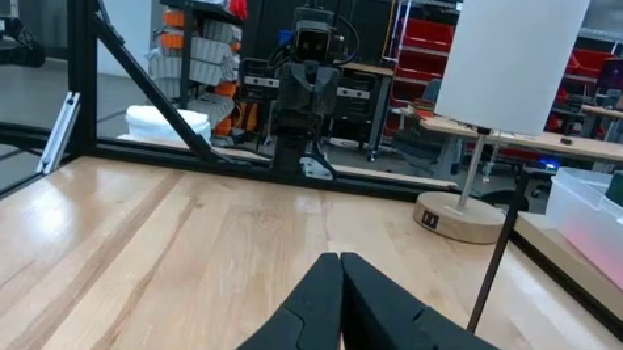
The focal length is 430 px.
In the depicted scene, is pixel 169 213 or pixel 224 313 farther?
pixel 169 213

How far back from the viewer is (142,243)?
0.472m

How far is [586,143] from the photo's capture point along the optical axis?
2810mm

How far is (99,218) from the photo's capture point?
0.510 m

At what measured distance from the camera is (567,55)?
593 millimetres

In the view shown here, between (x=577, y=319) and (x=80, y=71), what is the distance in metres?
0.778

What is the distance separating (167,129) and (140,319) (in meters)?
1.957

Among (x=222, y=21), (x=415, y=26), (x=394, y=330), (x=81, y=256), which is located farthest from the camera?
(x=415, y=26)

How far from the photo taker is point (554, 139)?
8.874 ft

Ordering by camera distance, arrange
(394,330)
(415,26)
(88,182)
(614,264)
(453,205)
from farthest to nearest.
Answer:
(415,26) > (453,205) > (88,182) > (614,264) > (394,330)

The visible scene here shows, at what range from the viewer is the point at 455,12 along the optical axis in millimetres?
4532

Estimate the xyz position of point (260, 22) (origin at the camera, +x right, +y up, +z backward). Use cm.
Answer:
(-55.2, 161.0, -455.9)

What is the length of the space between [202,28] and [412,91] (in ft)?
8.152

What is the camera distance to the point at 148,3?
16.971 feet

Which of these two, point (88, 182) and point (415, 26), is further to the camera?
point (415, 26)

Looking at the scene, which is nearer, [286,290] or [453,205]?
[286,290]

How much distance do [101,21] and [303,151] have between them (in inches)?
15.17

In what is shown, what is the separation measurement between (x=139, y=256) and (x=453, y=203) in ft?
1.594

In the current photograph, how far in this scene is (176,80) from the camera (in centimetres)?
266.2

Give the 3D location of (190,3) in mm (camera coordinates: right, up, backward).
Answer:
(-718, 1013, -2522)

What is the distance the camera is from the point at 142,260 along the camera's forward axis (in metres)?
0.435

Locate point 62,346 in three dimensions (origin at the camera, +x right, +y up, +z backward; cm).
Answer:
(-18.7, -12.8, -30.1)

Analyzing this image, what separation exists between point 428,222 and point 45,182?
22.36 inches
